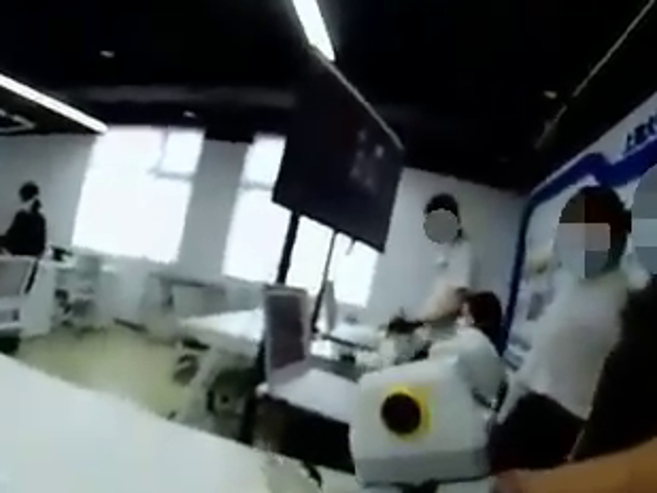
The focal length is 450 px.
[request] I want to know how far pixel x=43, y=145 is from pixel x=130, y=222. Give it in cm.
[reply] 182.0 cm
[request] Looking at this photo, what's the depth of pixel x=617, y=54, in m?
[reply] 2.184 m
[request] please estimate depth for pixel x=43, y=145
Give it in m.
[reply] 4.884 m
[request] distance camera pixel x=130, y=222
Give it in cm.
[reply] 467.6 cm
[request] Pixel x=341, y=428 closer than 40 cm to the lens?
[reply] No
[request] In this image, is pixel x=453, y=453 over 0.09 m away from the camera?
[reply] Yes
